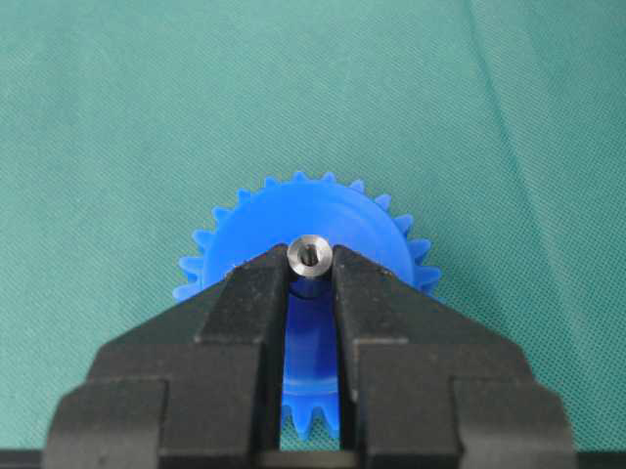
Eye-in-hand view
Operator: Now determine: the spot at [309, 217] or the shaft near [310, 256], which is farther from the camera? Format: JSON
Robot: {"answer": "spot at [309, 217]"}
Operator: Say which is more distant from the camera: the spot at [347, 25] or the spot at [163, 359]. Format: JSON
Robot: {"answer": "spot at [347, 25]"}
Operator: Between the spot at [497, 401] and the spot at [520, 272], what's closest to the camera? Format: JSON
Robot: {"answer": "spot at [497, 401]"}
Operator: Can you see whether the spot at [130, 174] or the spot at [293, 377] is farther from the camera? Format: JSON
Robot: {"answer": "spot at [130, 174]"}
